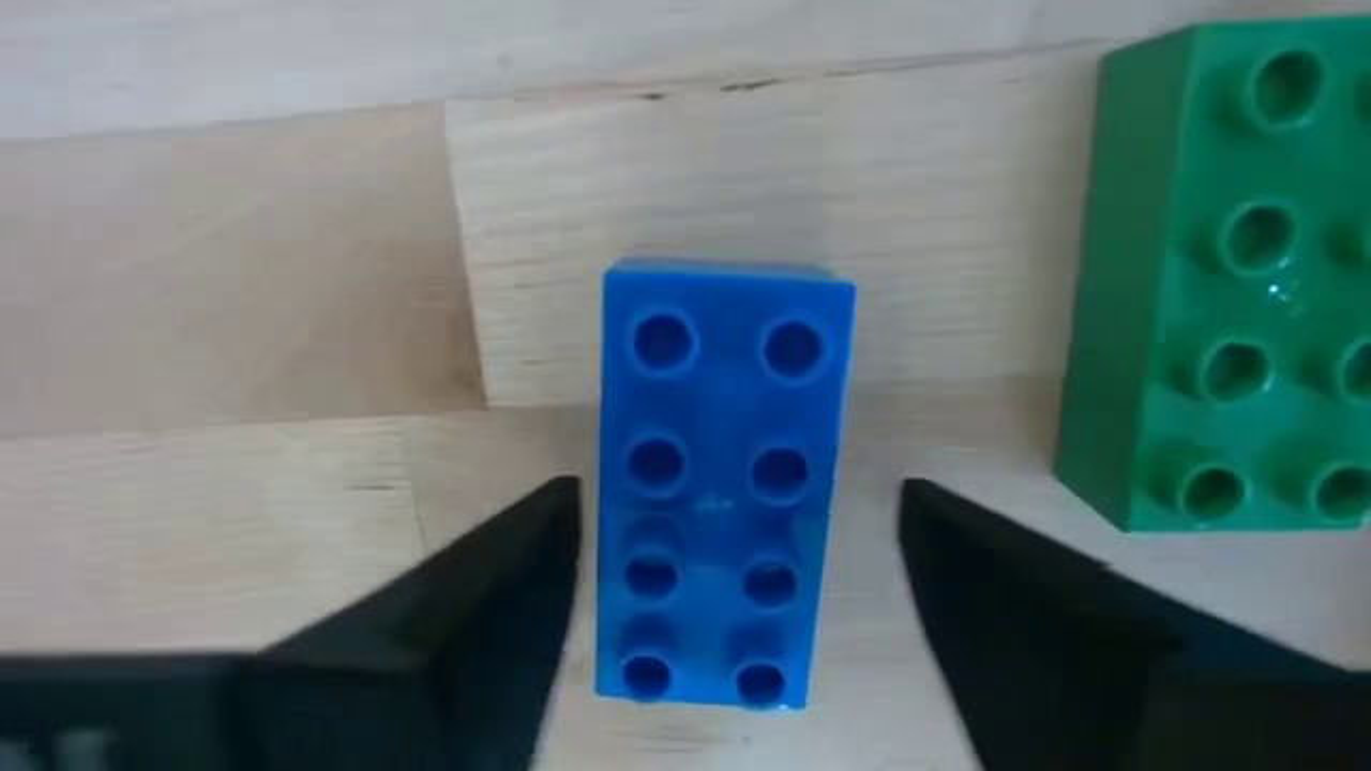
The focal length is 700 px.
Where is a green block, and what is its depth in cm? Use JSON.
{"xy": [1230, 279], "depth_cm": 8.3}
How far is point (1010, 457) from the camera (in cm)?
11.0
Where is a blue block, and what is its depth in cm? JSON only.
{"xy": [725, 429], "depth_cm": 8.8}
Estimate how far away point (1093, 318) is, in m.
0.10
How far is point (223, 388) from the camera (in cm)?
11.4
